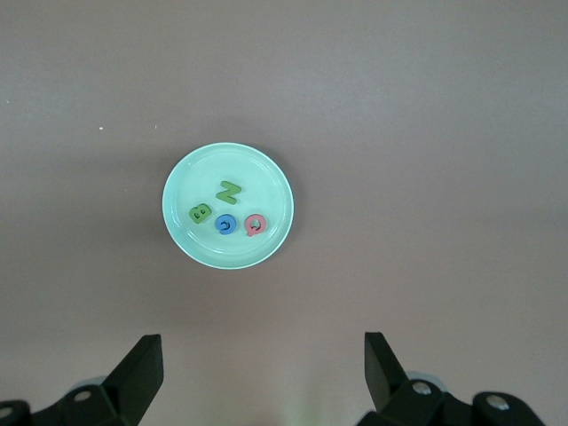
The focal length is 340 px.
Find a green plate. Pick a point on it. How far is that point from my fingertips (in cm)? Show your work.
Where the fingertips would meet: pixel (263, 339), depth ≈ 16.4 cm
Green plate: pixel (222, 179), depth ≈ 53.1 cm
Ahead = object depth - fingertip depth = 53.1 - 16.4 = 36.7 cm
Right of the fingertips ≈ -8.7 cm
Down from the fingertips ≈ -11.3 cm
Straight-line distance = sqrt(ahead^2 + right^2 + down^2) = sqrt(36.7^2 + (-8.7)^2 + (-11.3)^2) = 39.4 cm
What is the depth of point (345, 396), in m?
0.65
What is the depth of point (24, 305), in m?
0.58
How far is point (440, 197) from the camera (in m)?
0.55
